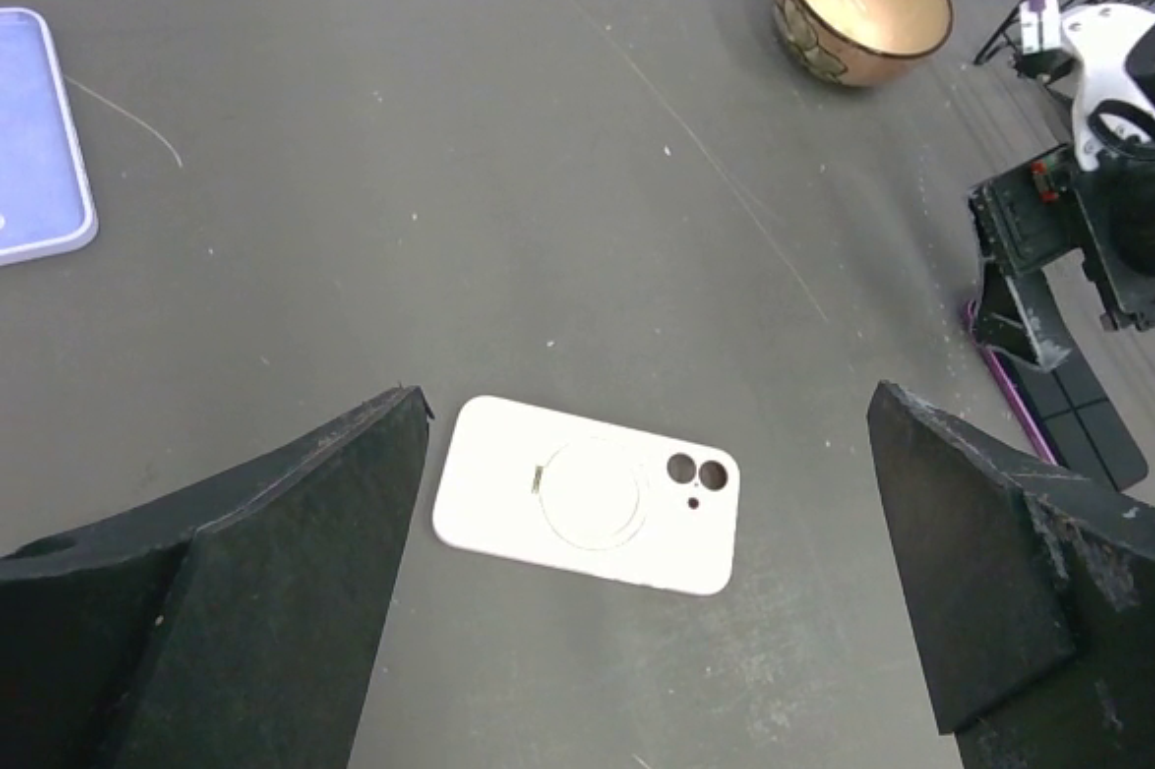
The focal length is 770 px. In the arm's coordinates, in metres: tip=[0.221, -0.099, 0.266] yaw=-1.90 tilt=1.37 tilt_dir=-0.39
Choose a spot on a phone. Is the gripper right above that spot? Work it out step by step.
Phone: pixel (46, 197)
Spot straight below the gripper: (510, 589)
Error right in the picture ≈ -0.250 m
Error up in the picture ≈ 0.174 m
Picture right, in the arm's axes = (cos(yaw), sin(yaw)) = (cos(-1.90), sin(-1.90)) = (-0.323, -0.946)
Picture up, in the arm's axes = (-sin(yaw), cos(yaw)) = (0.946, -0.323)
Move = error right × picture right + error up × picture up = -0.250 × (-0.323, -0.946) + 0.174 × (0.946, -0.323) = (0.245, 0.180) m
New position = tip + move = (0.221, -0.099) + (0.245, 0.180) = (0.466, 0.081) m
Distance to move = √(0.245² + 0.180²) = 0.304 m
Lined up (within 0.02 m)? 0.304 ≥ 0.02, so no
